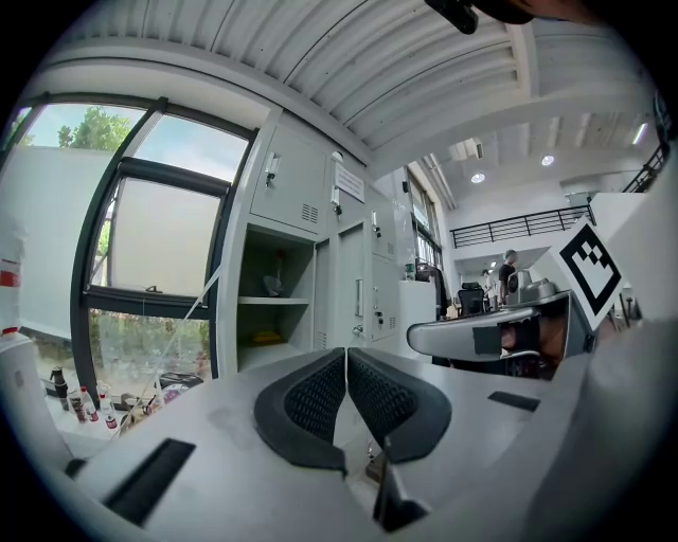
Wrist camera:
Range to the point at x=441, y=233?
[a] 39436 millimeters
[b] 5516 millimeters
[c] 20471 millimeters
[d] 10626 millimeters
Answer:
[b] 5516 millimeters
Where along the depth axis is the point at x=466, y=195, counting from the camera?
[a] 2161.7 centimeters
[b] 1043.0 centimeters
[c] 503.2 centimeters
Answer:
[c] 503.2 centimeters
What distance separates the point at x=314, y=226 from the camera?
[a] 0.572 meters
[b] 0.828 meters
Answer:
[a] 0.572 meters
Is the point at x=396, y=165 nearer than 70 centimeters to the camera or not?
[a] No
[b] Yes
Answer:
[a] No
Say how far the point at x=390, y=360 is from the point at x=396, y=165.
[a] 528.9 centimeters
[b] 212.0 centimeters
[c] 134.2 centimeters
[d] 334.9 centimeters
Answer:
[b] 212.0 centimeters
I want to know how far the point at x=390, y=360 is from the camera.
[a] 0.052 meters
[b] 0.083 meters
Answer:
[b] 0.083 meters
